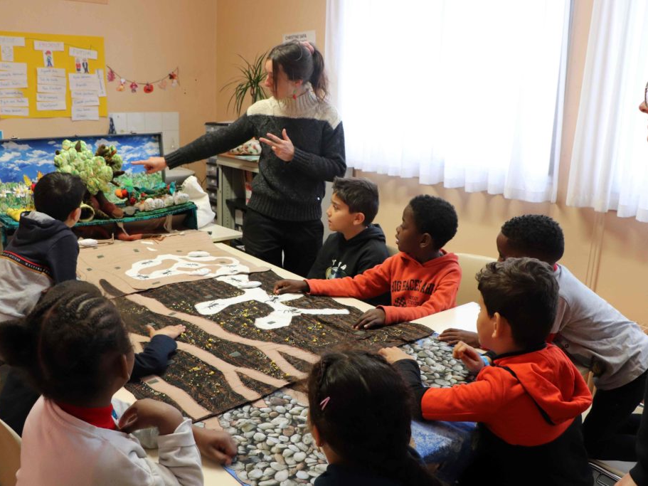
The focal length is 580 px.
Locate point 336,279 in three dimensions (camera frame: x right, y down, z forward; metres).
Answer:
(0.05, 0.13, 2.12)

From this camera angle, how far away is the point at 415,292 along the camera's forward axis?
2.02 meters

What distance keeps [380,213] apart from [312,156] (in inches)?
57.3

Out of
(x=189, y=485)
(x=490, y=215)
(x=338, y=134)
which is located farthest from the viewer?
(x=490, y=215)

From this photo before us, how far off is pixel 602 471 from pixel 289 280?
1.15m

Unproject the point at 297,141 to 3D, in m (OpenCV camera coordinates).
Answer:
(-0.11, -0.44, 2.48)

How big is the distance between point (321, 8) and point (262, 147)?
1.85m

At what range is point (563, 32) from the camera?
2.69m

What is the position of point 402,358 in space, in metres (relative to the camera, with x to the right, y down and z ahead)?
(0.20, 0.29, 1.45)

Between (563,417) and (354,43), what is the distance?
9.67 ft

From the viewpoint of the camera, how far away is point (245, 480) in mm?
1077

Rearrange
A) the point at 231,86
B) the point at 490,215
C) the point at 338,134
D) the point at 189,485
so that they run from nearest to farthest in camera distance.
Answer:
the point at 189,485 < the point at 338,134 < the point at 490,215 < the point at 231,86

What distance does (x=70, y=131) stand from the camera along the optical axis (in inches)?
172

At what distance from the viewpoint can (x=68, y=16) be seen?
422 centimetres

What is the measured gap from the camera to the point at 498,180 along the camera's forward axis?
3.01m

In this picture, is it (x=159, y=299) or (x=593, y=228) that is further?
(x=593, y=228)

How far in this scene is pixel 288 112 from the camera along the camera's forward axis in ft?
8.14

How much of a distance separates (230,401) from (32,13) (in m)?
3.86

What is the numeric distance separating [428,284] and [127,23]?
143 inches

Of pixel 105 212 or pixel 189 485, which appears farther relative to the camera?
pixel 105 212

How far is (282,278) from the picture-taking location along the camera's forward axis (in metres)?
2.24

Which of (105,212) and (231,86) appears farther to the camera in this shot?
(231,86)

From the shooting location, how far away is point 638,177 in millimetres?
2476
